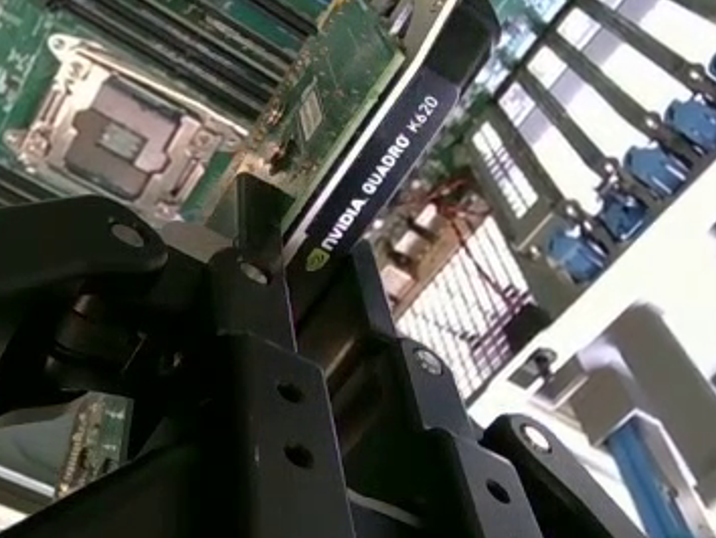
So how far away from us is the surface at 466,470 in this picture, in cm? A rough figure will do. Tell me briefly. About 9 centimetres from the camera.
Quick sanity check: the surface at 251,381 more than 4 centimetres out from the camera? Yes.
Estimate how far from the lens the surface at 575,235 is. Use cm. A rough figure will do. Tell me briefly. It's roughly 31 centimetres from the lens.
What's the camera depth reading for the surface at 290,142, in cm? A rough figure will do. Tell me briefly. That's 16 centimetres.
Which one is closer up, the surface at 551,324 or the surface at 458,322? Tell me briefly. The surface at 551,324 is nearer the lens.
How far back from the lens is the surface at 399,106, in cm? A rough figure will do. Tell me briefly. The surface at 399,106 sits about 13 centimetres away.
How far are the surface at 458,322 and the surface at 399,106 from each other, in cm? A rough figure will do. Tell me briefly. 24 centimetres
